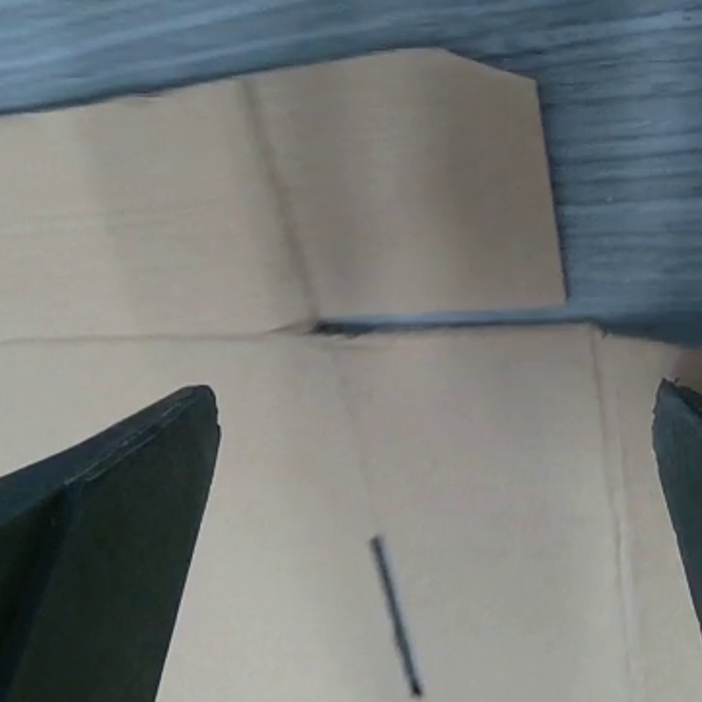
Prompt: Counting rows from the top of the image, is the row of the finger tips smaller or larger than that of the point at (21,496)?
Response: smaller

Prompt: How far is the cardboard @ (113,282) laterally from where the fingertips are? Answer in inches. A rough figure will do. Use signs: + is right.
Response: -3

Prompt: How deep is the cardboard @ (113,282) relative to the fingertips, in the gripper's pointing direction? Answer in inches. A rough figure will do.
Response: 2

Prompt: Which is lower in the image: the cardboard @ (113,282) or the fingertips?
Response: the fingertips

